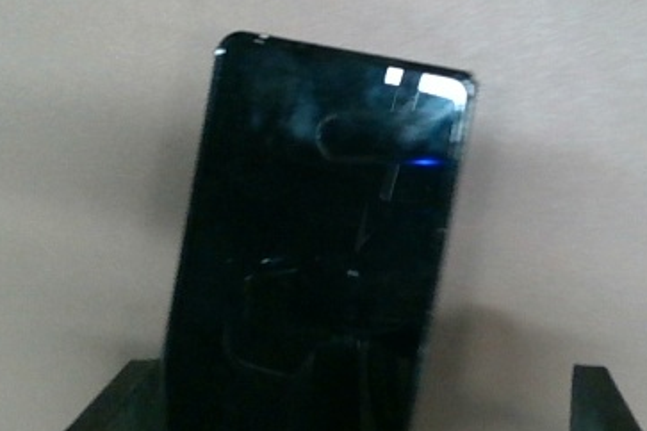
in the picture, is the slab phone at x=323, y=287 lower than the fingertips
No.

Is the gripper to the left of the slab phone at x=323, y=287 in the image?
No.

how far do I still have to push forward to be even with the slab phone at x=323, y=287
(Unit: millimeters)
16

